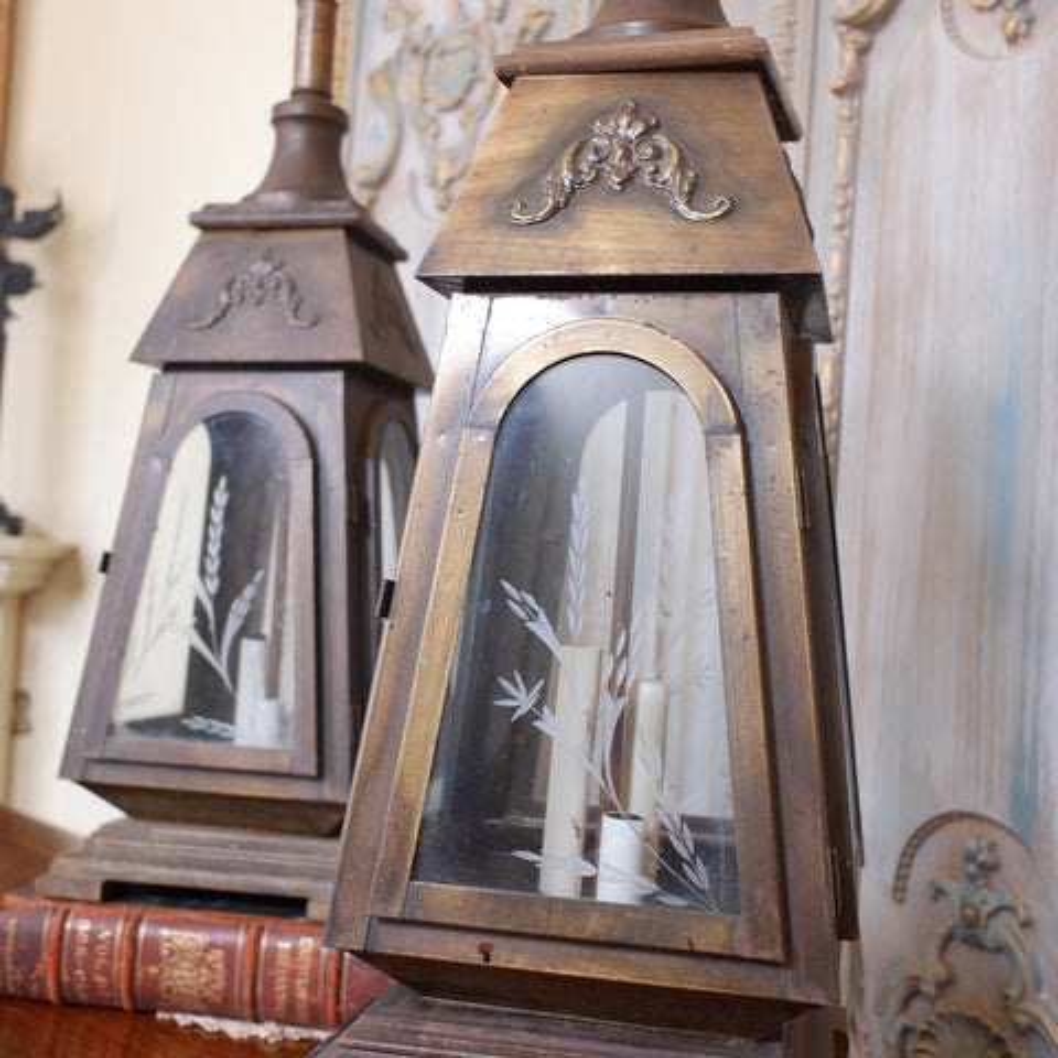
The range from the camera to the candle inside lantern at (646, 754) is 0.817 m.
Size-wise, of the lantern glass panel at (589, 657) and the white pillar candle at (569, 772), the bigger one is the lantern glass panel.
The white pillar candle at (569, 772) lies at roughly 0.826 m from the camera.
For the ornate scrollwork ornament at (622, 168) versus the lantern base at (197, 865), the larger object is the lantern base.
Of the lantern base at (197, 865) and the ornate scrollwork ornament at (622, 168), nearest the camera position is the ornate scrollwork ornament.
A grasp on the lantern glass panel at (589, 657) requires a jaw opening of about 0.111 m.
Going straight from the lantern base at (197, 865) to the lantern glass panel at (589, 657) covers 0.299 m.
